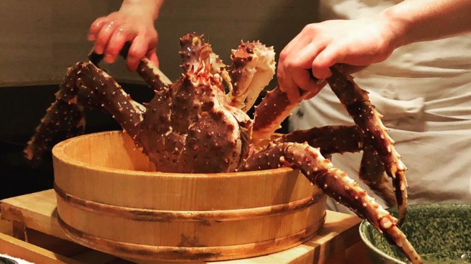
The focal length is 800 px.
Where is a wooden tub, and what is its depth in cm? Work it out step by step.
Location: (178, 206)
Endpoints: (55, 189), (323, 223)
Size in pixels = √((323 − 55)² + (223 − 189)²) = 270 px
Physical size ≈ 41.0 cm
Distance from the camera = focal length × physical size / size in pixels = 800 × 41.0 / 270 = 121.5 cm
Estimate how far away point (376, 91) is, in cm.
176.1
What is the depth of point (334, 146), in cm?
140.2
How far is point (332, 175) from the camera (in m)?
1.223
